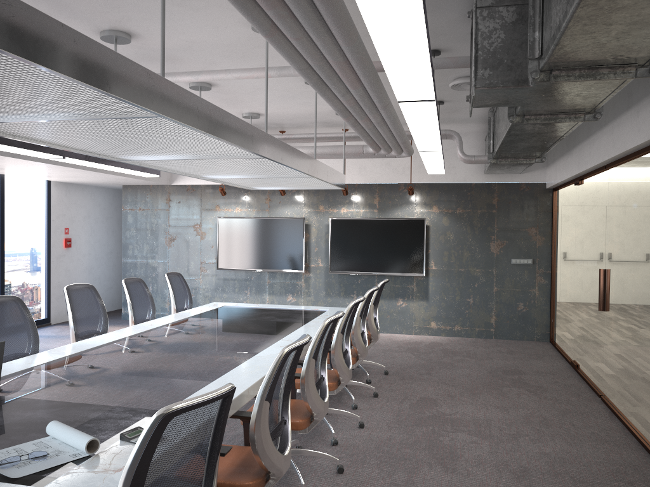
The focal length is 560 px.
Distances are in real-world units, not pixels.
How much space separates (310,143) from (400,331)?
3.58m

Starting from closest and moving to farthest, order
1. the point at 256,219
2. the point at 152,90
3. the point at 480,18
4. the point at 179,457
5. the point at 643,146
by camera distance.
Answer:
the point at 179,457, the point at 152,90, the point at 480,18, the point at 643,146, the point at 256,219

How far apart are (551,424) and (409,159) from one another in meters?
5.31

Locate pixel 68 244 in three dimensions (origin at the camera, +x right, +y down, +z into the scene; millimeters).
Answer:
(-4714, 18, 10361)

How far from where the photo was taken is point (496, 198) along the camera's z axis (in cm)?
909

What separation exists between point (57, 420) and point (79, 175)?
6.64m

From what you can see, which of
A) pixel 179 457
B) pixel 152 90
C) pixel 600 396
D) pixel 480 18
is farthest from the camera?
pixel 600 396

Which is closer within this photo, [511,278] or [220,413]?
[220,413]

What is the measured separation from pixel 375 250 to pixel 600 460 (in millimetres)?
5507

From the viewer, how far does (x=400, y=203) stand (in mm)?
9431

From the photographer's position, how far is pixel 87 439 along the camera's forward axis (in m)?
2.41

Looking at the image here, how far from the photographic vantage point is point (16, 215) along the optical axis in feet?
30.2

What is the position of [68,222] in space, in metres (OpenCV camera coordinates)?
(-4.74, -0.38, 10.39)

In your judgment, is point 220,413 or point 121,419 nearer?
point 220,413

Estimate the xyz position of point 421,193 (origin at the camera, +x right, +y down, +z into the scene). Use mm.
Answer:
(1597, -838, 9351)

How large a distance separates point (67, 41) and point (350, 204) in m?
7.62

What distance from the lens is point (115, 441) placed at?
2.58 metres

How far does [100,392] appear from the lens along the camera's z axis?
11.0 feet

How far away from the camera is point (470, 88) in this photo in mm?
4271

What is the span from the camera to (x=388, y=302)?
9.51 meters

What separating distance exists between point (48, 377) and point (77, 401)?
25.4 inches

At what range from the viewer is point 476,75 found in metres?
3.73

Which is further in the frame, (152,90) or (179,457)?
(152,90)
